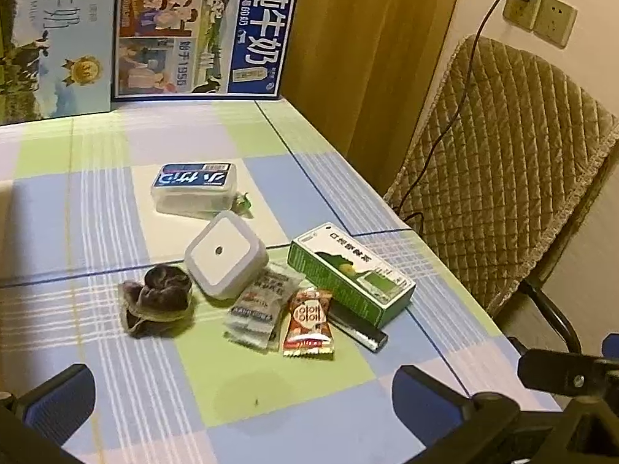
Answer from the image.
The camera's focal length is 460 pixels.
[request] How long is the green box located at (336, 263)?
[reply] 12.1 cm or so.
[request] Of the blue label located at (261, 25) and the green box located at (336, 263), which one is farther from the camera?
[reply] The blue label is the more distant one.
[request] How far apart are the green box located at (336, 263) and the blue label located at (261, 25) in real space, point to point?
[reply] They're about 44.4 cm apart.
